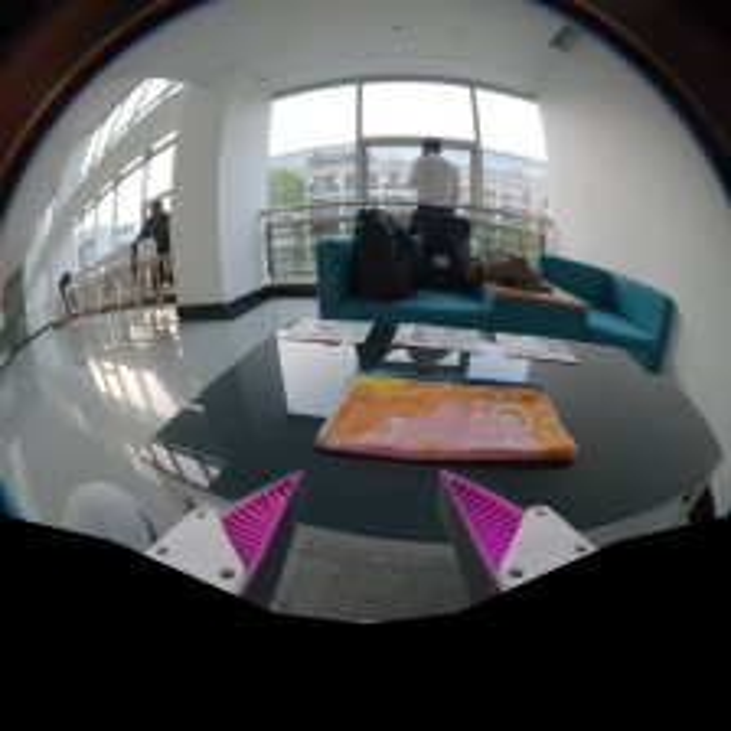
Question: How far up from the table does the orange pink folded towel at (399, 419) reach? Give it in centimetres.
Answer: 1.5 centimetres

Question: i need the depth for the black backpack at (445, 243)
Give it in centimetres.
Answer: 133.5 centimetres

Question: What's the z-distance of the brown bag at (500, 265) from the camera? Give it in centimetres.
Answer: 103.9 centimetres

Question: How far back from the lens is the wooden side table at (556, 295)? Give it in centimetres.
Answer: 99.5 centimetres

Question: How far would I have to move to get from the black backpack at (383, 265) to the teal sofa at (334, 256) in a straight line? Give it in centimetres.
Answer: 19.3 centimetres

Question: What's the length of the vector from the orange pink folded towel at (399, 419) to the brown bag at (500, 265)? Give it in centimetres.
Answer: 96.1 centimetres

